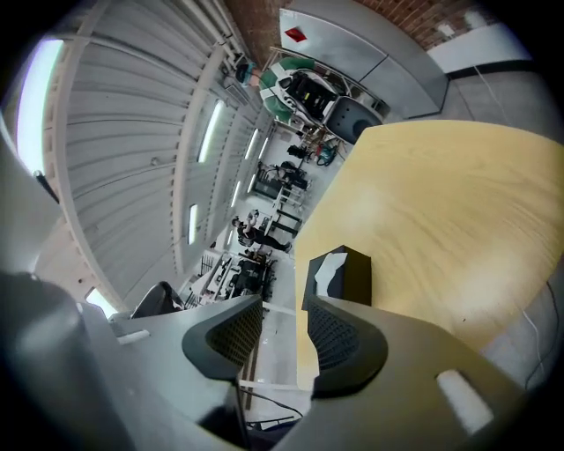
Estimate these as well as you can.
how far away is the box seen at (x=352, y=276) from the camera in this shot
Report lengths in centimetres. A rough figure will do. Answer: 19 cm
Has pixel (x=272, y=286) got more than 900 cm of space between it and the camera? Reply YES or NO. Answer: NO
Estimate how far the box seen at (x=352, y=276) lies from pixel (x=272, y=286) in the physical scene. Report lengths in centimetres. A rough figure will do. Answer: 364 cm
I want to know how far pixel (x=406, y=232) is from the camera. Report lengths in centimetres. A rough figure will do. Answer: 17 cm
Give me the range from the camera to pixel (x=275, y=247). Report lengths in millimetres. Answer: 3420 mm
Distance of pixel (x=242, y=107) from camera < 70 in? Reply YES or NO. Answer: NO
